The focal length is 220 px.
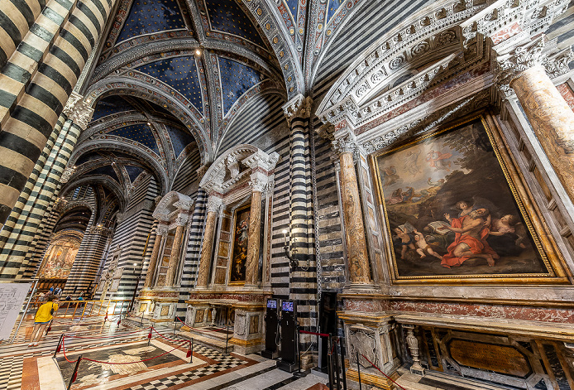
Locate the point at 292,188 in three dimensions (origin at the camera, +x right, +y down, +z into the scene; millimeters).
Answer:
(148, -178, 5899)

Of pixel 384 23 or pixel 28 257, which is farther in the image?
pixel 28 257

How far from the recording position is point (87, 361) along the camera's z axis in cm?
445

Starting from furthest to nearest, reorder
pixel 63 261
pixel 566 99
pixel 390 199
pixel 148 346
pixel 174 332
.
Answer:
pixel 63 261 > pixel 174 332 > pixel 148 346 > pixel 390 199 > pixel 566 99

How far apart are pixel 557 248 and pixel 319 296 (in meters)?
3.86

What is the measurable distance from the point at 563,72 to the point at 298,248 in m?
5.25

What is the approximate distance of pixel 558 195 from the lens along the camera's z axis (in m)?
2.79

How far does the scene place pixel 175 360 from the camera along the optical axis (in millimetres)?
4575

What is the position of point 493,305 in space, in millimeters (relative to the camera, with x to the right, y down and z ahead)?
(2952, 1572, 3144)

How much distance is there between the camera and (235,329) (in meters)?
5.58

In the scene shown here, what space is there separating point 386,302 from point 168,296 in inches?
350

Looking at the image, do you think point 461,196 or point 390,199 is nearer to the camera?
point 461,196

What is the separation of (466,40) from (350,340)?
5.74 meters

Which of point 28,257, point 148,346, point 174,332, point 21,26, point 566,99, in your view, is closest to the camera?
point 21,26

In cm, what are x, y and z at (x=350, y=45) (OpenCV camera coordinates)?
(187, -439, 648)

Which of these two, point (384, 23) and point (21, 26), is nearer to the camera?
point (21, 26)

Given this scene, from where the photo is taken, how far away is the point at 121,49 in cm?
867

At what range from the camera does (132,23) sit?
27.4 feet

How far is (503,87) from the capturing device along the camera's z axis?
350cm

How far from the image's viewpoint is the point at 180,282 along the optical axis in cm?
916

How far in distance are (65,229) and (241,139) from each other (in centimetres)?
3621

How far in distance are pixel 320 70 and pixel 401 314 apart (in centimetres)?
703

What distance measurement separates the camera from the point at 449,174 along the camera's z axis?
413cm
